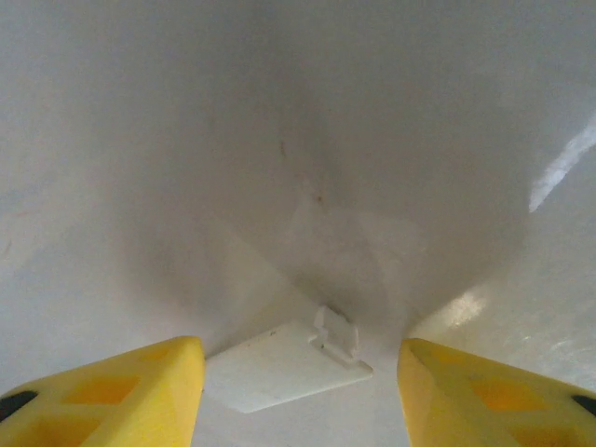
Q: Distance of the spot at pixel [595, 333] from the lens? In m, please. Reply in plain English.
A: It's 0.080 metres away.
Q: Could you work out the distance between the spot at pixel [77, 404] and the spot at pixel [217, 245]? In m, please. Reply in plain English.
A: It's about 0.039 metres.
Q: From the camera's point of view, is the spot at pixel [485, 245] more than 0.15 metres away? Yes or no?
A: No
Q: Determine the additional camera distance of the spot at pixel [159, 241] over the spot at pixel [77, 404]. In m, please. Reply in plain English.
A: Approximately 0.025 metres.
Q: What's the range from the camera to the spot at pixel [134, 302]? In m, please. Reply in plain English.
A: It's about 0.102 metres away.
